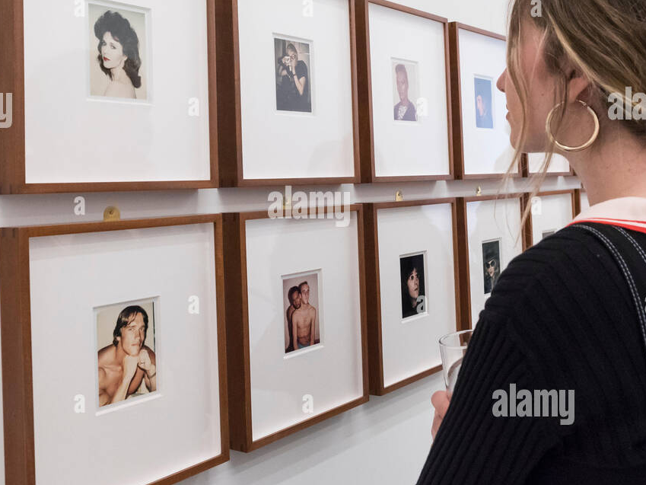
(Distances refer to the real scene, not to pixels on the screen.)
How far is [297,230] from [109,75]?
35 cm

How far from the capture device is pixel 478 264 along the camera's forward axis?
1434 mm

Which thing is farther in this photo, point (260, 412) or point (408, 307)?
point (408, 307)

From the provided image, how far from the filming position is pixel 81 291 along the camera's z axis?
2.42 feet

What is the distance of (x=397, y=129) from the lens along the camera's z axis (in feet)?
3.94

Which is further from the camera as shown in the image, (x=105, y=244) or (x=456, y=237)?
(x=456, y=237)

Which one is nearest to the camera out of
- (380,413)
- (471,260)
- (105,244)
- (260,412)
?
(105,244)

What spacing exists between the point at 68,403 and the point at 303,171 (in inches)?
17.6

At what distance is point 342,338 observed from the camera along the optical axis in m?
1.09

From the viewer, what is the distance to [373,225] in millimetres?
1143

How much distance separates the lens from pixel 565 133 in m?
0.72

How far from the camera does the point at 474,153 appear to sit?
4.64 feet

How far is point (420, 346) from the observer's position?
1.26 metres

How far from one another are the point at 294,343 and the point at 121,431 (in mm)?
296

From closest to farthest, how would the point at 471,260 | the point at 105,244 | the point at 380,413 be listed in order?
the point at 105,244 → the point at 380,413 → the point at 471,260

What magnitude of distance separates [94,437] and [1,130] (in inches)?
12.8

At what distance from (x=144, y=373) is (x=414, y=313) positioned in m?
0.57

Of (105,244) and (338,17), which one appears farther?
(338,17)

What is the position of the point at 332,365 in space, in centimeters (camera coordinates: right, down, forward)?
(1, 18, 107)

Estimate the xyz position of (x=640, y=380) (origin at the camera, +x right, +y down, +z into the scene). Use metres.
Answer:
(0.25, 0.11, 0.57)

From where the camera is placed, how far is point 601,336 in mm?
571

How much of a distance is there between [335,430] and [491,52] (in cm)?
83

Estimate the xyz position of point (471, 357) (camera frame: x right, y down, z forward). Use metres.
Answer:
(0.12, 0.10, 0.60)
